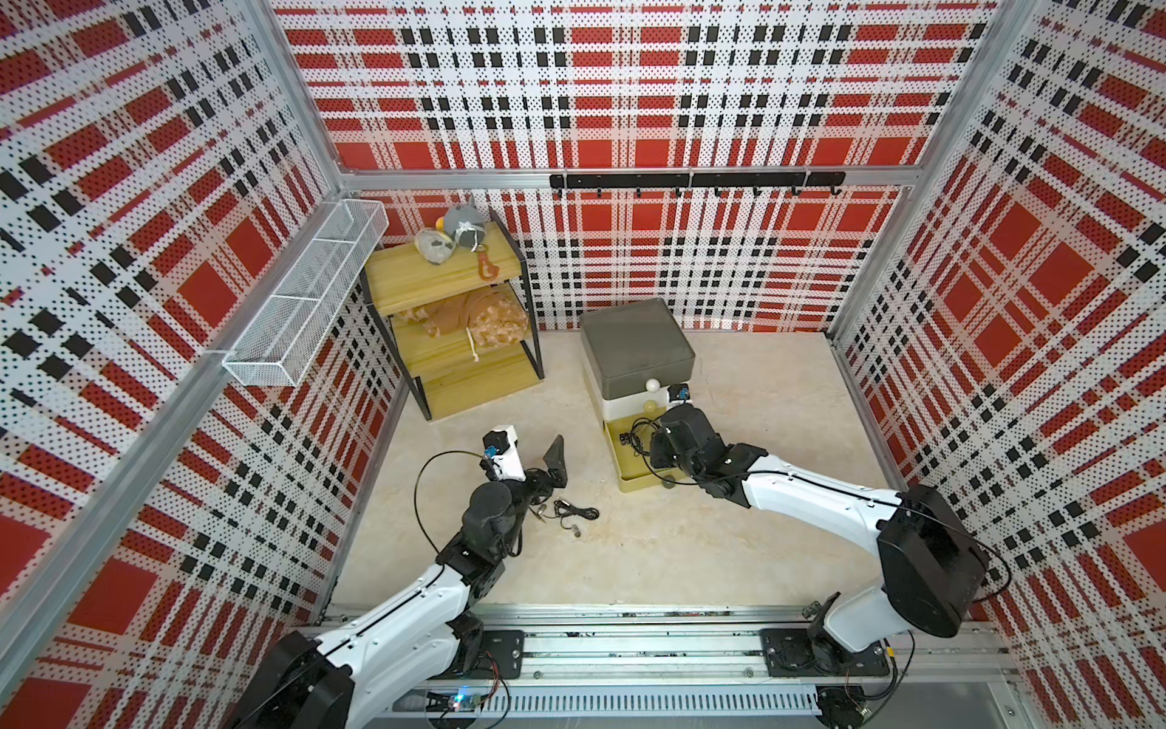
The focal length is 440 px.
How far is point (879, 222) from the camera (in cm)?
101.8
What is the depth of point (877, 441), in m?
1.07
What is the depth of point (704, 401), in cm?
109.9
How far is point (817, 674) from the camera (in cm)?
72.4
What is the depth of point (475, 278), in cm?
85.7
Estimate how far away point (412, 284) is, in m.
0.85
